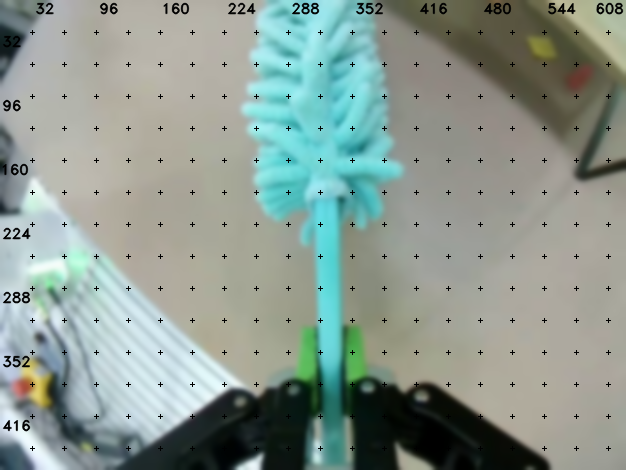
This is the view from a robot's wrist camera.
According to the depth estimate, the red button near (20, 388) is 48.5 cm from the camera.
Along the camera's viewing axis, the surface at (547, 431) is 30.2 cm out.
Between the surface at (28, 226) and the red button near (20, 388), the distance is 33.3 cm.
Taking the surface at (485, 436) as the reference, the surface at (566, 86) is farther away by 21.1 cm.
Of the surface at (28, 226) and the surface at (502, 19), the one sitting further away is the surface at (28, 226).
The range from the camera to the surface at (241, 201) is 34.6 cm.
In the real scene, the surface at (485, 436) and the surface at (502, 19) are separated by 40.6 cm, point to point.
